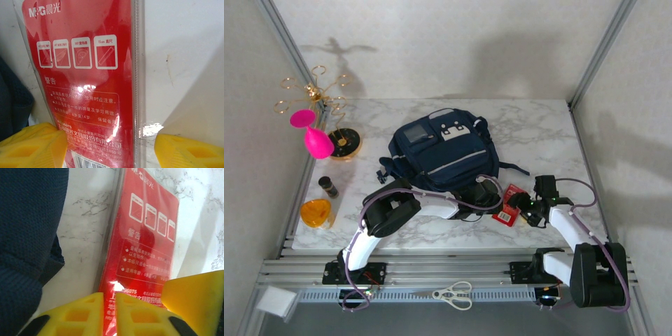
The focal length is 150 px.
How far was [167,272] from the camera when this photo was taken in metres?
0.138

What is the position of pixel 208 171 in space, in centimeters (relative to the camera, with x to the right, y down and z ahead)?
(14.0, -11.6, 22.2)

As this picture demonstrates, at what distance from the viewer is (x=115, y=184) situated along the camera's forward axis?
0.110m

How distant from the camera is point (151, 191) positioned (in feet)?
0.416

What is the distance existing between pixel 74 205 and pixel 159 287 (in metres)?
0.093

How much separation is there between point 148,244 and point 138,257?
0.015m

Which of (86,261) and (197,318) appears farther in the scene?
(86,261)

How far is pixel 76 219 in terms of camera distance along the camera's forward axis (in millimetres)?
90

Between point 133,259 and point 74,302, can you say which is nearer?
point 74,302

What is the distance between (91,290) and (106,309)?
0.016 meters

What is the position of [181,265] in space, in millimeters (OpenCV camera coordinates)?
(75, 14, 166)

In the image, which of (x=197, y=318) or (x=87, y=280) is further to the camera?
(x=87, y=280)

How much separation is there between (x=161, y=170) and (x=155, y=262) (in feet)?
0.297

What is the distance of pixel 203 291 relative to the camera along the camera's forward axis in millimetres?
72

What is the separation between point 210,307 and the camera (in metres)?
0.067

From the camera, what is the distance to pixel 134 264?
11.0 centimetres

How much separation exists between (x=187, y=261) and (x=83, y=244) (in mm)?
135

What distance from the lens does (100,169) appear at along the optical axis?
10.1 centimetres

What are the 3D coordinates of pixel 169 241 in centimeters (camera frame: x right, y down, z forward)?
(5.3, -1.0, 14.2)

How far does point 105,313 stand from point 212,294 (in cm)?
6.1

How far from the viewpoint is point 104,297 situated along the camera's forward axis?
0.096 m
